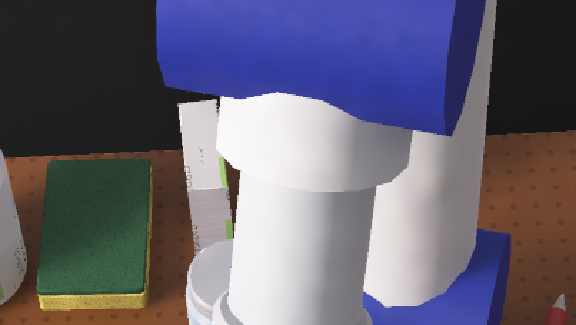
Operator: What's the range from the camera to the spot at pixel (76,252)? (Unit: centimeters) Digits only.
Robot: 143.6
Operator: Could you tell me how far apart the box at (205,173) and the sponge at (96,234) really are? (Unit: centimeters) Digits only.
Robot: 10.0
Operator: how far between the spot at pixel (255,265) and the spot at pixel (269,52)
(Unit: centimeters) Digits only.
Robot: 10.5
